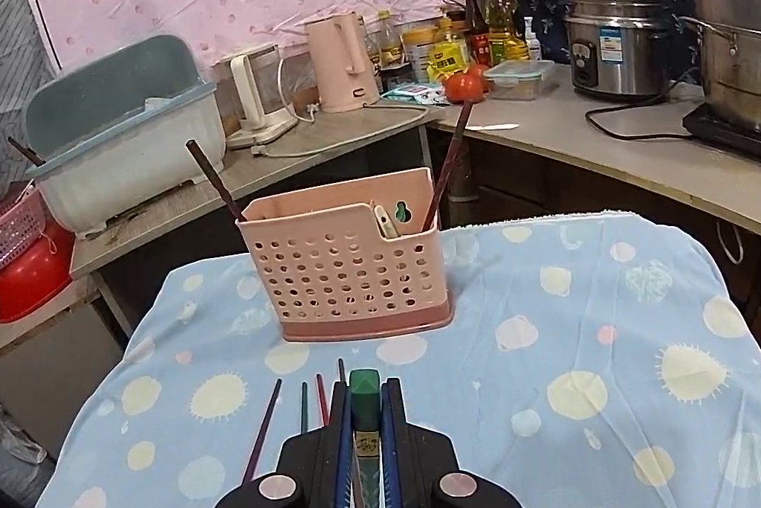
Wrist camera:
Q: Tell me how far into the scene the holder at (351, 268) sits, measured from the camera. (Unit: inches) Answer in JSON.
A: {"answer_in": 17.0}
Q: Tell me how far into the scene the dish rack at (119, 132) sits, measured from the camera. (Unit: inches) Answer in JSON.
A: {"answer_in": 28.2}
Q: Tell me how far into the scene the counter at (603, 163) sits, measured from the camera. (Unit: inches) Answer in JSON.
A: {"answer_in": 25.0}
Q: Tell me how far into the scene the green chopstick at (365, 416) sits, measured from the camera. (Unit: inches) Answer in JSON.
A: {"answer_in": 4.6}
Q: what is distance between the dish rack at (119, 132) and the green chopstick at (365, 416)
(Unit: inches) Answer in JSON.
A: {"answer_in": 31.9}
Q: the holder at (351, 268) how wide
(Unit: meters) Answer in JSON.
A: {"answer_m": 0.183}
